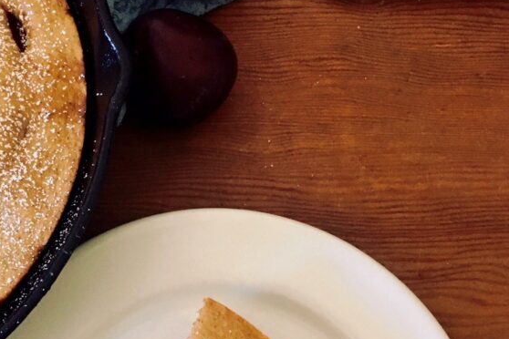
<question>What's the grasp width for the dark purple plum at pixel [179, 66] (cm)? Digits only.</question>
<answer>4.8</answer>
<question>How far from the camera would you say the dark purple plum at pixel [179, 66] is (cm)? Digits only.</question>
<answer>46.6</answer>
